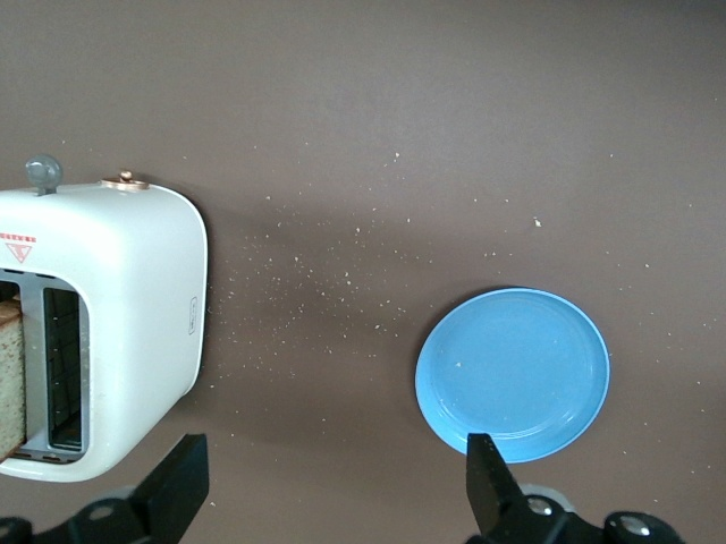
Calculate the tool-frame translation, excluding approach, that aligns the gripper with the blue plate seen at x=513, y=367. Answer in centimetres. To line the gripper up with the blue plate seen at x=513, y=367 in its own frame, it should move 16.6 centimetres to the right and 6.1 centimetres down.
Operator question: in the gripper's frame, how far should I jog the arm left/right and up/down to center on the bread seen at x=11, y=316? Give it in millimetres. The sideways and vertical offset from the gripper's axis to the bread seen at x=11, y=316 is 234 millimetres to the left and 23 millimetres up.
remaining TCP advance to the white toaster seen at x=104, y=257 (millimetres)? 135 millimetres forward.
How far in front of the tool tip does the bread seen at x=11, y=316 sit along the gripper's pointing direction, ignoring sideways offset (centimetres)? The bread seen at x=11, y=316: 13.7 centimetres.
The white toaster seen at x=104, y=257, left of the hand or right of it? It's left for the white toaster seen at x=104, y=257.
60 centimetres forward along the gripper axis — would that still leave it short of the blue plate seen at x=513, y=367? no
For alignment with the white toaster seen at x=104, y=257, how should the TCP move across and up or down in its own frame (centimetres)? To center the white toaster seen at x=104, y=257 on the tool axis, the gripper moves 16.6 centimetres to the left and 6.3 centimetres up.
